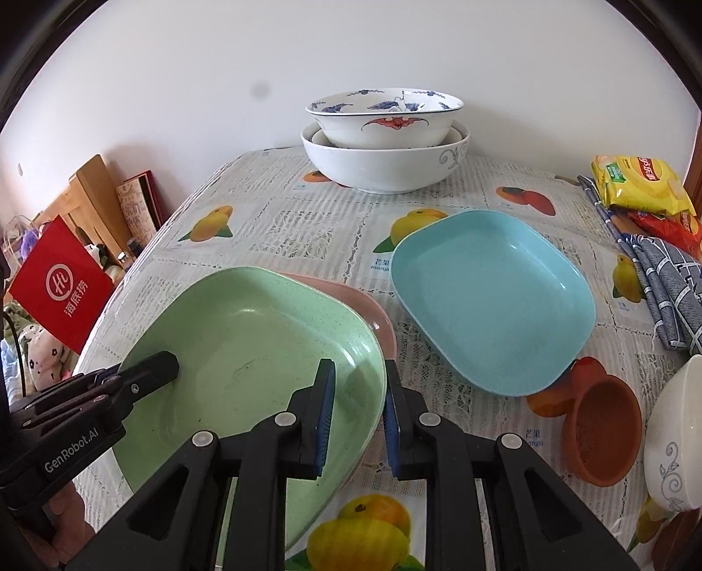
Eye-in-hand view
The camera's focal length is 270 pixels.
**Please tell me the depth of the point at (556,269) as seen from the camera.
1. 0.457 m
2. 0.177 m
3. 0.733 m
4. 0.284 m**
2

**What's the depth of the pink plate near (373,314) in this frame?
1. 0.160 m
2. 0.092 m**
1

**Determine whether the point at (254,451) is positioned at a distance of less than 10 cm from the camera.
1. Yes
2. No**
1

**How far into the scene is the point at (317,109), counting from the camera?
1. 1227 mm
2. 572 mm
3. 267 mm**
3

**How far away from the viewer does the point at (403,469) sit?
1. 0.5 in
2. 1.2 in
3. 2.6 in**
3

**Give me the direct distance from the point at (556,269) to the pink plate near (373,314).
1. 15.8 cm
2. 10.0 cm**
1

